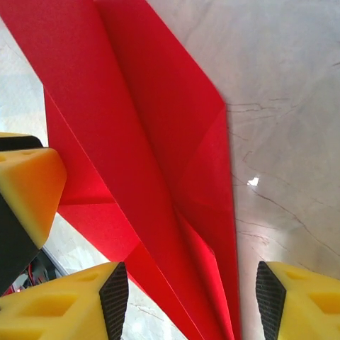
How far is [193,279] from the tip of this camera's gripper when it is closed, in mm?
34

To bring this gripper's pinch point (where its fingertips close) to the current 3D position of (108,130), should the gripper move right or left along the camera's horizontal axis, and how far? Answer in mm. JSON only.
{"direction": "left", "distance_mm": 31}

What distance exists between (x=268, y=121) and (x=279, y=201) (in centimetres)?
2.6

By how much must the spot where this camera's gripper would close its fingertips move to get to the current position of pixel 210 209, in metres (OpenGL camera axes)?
(0.009, 0.020, -0.020)

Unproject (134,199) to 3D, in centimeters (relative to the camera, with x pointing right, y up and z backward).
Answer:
(-1.4, -1.2, -11.1)

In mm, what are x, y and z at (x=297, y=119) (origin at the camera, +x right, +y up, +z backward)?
(36, 14, -77)

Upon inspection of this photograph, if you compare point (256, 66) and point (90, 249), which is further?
point (90, 249)

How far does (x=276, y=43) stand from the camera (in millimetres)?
76

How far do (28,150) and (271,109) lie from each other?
0.323 ft

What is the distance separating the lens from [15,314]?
2.46 inches

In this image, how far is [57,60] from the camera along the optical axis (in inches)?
4.10

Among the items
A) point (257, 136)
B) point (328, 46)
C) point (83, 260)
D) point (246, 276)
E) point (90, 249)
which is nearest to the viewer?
point (328, 46)

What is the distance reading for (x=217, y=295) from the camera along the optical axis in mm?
121

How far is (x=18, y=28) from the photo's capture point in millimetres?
101

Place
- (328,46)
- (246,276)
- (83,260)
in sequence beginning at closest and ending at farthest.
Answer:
(328,46), (246,276), (83,260)

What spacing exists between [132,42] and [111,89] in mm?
21

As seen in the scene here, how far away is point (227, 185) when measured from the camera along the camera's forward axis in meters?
0.103

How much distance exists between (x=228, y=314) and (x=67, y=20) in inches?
5.42

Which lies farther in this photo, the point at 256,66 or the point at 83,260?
the point at 83,260

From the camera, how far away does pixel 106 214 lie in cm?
14.2

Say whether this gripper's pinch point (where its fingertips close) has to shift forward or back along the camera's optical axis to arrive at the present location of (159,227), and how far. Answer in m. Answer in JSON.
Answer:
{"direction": "forward", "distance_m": 0.024}

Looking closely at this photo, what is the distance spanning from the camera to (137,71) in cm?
11.7

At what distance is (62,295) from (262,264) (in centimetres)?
5.7

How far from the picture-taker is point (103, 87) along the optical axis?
11.3cm

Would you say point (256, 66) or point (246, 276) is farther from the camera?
point (246, 276)

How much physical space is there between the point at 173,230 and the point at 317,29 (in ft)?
0.293

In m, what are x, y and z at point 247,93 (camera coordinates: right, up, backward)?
(0.025, 0.024, -0.087)
